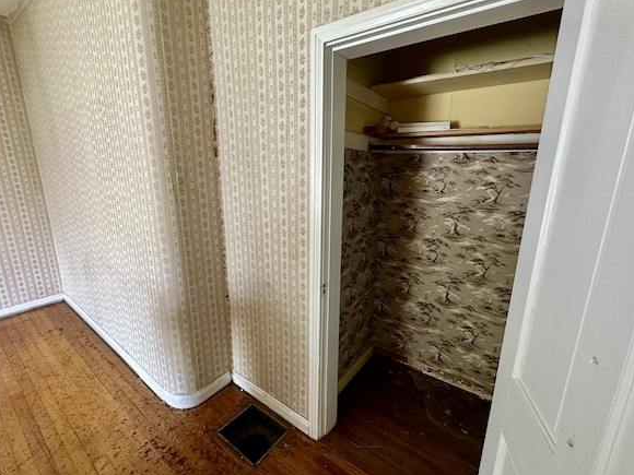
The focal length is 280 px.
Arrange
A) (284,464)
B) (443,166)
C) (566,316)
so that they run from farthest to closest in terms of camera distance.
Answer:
(443,166)
(284,464)
(566,316)

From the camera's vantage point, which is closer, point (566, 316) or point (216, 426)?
point (566, 316)

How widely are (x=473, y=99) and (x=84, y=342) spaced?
3.52 metres

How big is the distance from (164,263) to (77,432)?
1.11m

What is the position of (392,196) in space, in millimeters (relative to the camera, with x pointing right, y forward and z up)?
(567, 2053, 311)

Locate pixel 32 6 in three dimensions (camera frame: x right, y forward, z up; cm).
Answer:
(-213, 209, 174)

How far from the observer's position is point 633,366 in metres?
0.38

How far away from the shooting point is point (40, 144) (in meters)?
2.57

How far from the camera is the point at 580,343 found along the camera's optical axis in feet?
1.61

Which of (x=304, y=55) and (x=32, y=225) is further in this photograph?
(x=32, y=225)

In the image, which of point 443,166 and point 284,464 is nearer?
point 284,464

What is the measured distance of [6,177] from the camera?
260 centimetres

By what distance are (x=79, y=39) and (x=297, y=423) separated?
8.77ft

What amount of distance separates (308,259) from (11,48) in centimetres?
336

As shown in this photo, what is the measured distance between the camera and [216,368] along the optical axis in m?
1.93

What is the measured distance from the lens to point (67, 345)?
93.6 inches

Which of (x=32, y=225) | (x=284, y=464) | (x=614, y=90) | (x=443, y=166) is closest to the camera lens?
(x=614, y=90)

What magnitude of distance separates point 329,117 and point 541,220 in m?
0.88

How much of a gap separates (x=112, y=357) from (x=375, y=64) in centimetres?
295

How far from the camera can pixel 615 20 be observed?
460 mm

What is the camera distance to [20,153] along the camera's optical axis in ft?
8.69

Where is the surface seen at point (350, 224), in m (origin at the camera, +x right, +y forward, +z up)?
(0.22, 1.84, 0.09)

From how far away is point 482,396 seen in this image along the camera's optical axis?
1.93m
